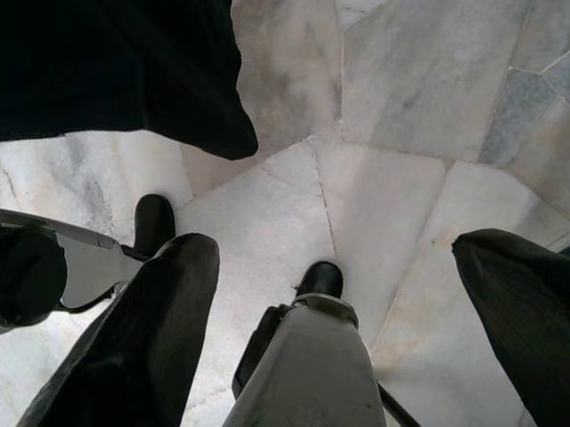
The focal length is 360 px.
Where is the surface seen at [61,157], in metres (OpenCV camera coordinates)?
(-0.415, -0.089, 0.663)

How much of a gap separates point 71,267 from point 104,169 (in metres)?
0.344

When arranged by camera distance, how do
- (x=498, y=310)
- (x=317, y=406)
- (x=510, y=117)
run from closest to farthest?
(x=498, y=310) < (x=317, y=406) < (x=510, y=117)

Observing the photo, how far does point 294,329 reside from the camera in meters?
0.222

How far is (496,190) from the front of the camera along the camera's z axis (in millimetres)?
592

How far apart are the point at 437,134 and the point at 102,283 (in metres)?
0.542

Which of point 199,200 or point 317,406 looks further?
point 199,200

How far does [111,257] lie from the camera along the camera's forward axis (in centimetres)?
43.3

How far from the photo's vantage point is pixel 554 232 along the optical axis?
583 mm

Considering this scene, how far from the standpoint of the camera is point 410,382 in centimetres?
59.5

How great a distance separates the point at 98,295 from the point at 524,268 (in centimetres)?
42.9

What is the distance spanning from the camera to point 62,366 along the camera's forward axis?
5.8cm

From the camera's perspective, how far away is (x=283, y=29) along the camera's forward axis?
628 mm

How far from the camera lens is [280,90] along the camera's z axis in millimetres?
626

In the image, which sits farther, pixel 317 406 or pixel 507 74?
pixel 507 74

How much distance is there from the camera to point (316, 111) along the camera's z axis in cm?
62.0

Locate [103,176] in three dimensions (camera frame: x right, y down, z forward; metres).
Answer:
(-0.332, -0.054, 0.655)

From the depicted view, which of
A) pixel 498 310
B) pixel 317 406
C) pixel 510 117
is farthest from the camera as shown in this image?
pixel 510 117

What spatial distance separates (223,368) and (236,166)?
0.353 m

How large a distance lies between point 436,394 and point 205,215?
1.611ft

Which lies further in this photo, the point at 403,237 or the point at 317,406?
the point at 403,237

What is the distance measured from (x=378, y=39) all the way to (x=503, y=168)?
0.299 metres

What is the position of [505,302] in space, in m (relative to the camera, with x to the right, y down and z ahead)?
(0.048, 0.021, 0.079)
